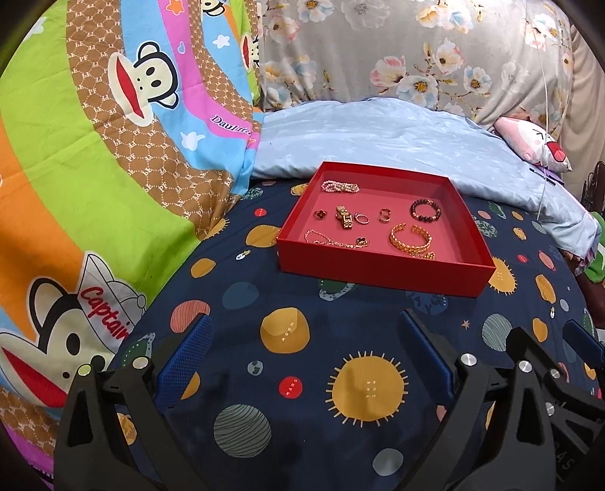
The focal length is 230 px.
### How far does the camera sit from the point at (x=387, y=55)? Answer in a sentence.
The camera sees the point at (x=387, y=55) at a depth of 75.9 cm.

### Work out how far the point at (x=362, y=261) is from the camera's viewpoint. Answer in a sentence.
The point at (x=362, y=261) has a depth from the camera of 22.3 cm.

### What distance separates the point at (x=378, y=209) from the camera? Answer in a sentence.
The depth of the point at (x=378, y=209) is 36.3 cm.

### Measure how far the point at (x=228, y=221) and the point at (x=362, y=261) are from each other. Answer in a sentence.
The actual distance between the point at (x=228, y=221) and the point at (x=362, y=261) is close to 23.3 cm.

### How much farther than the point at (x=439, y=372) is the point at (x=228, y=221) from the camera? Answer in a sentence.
With the point at (x=439, y=372) set to zero depth, the point at (x=228, y=221) sits at 29.8 cm.

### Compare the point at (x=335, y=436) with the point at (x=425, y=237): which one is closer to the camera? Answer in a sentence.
Between the point at (x=335, y=436) and the point at (x=425, y=237), the one that comes first in depth is the point at (x=335, y=436).

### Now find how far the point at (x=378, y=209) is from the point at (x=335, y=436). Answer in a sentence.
Measured point to point, the point at (x=335, y=436) and the point at (x=378, y=209) are 32.4 cm apart.

